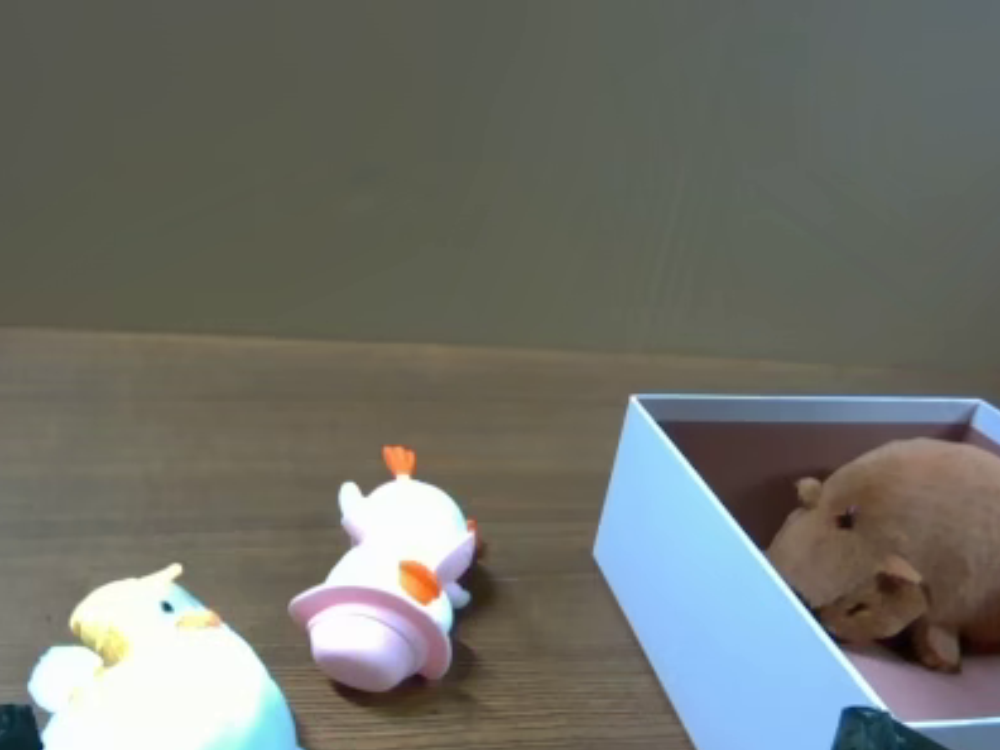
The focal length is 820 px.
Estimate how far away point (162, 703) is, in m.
0.223
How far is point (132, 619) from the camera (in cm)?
28.2
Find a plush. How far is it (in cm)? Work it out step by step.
Position in the image: (910, 551)
Edge pixels: (871, 639), (961, 445)
Size in the image = sqrt((961 - 871)^2 + (639 - 445)^2) = 214 px
True size ≈ 9.4 cm
Depth = focal length * true size / size in the image = 820 * 9.4 / 214 = 36.0 cm
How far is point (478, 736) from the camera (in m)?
0.311
